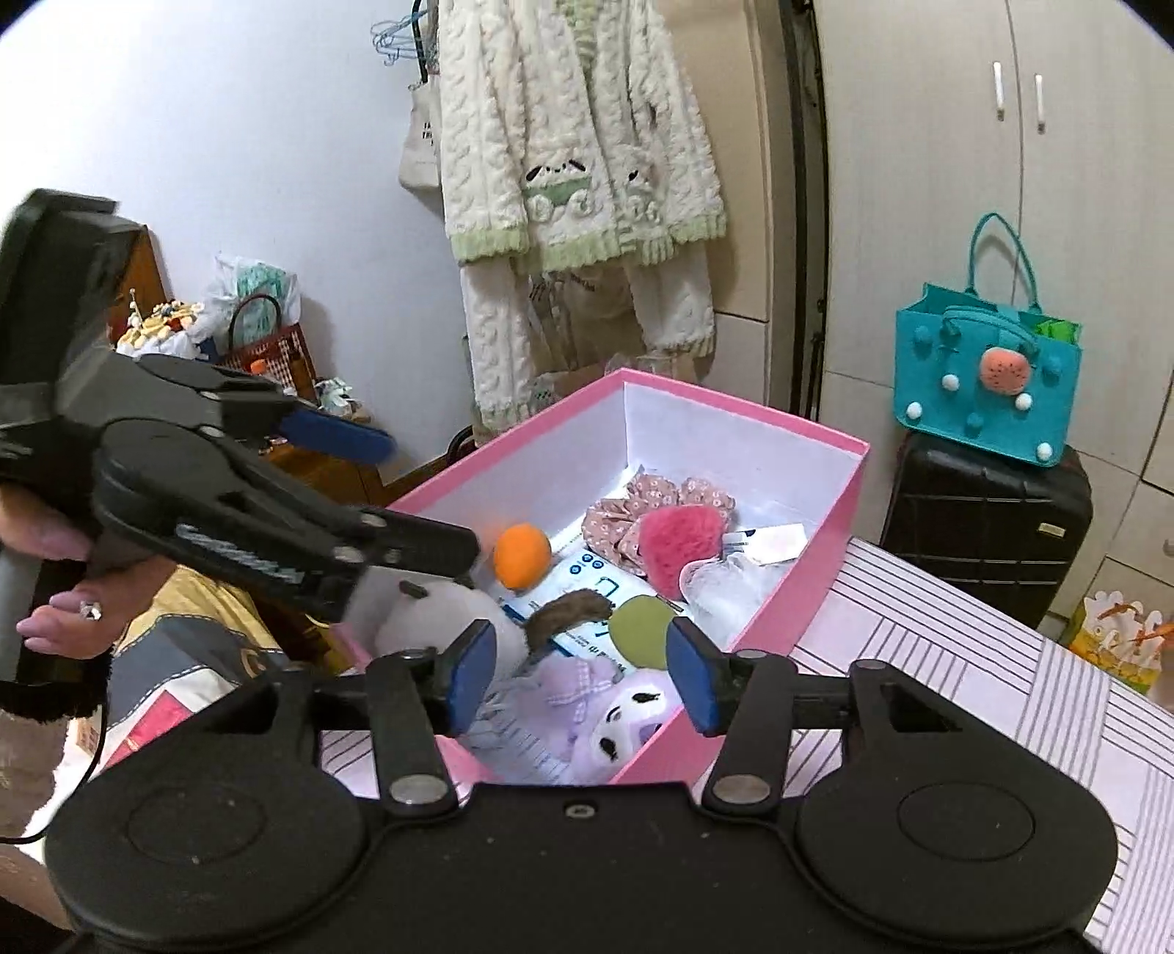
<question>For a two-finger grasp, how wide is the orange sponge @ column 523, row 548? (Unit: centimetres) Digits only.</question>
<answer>4.2</answer>
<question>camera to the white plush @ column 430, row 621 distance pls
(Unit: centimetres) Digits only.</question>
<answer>27.9</answer>
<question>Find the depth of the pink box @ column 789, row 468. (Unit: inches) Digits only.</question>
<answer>13.5</answer>
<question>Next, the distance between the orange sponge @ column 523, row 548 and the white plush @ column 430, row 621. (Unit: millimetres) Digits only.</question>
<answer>94</answer>
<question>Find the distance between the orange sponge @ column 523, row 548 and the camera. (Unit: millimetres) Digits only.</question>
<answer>355</answer>
